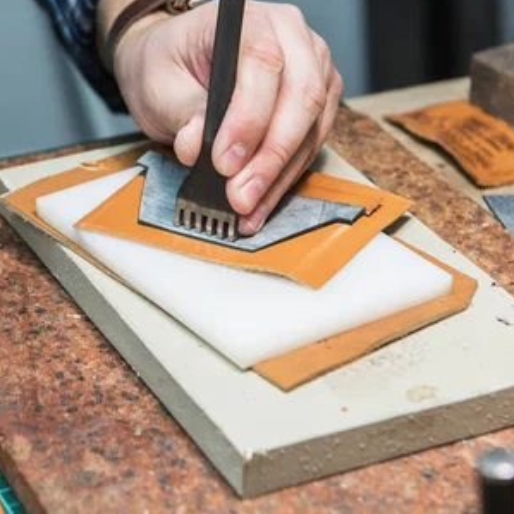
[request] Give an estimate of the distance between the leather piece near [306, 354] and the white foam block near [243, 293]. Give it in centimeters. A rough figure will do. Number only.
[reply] 4
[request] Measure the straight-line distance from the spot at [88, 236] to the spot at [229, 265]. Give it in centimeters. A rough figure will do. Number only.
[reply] 7
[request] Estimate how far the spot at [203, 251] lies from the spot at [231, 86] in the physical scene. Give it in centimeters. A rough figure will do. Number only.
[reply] 8
